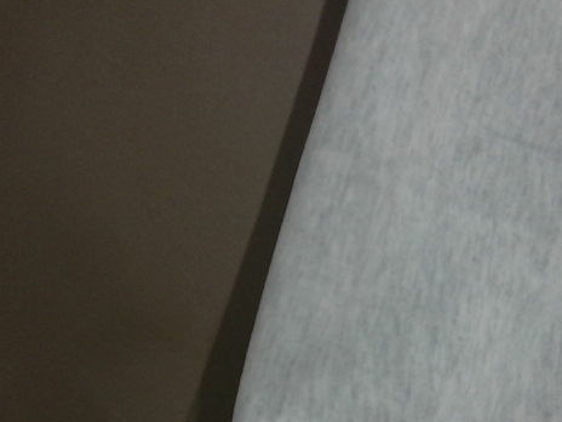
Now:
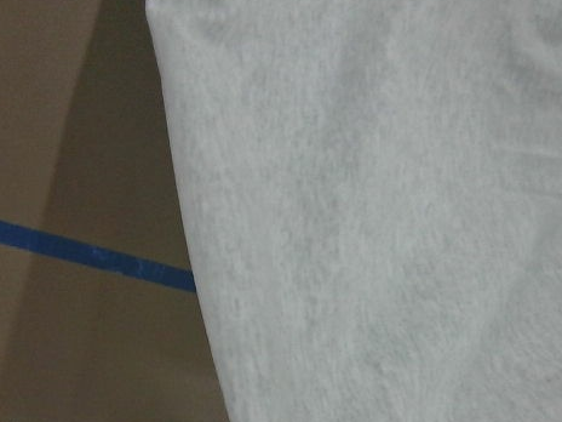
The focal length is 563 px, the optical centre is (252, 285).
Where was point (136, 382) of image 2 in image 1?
out of view
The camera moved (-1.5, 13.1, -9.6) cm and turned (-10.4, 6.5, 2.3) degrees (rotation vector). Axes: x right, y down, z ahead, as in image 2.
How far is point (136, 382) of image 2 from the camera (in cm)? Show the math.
Match in image 1: out of view, so can't triangulate
Estimated depth ≈ 27.3 cm
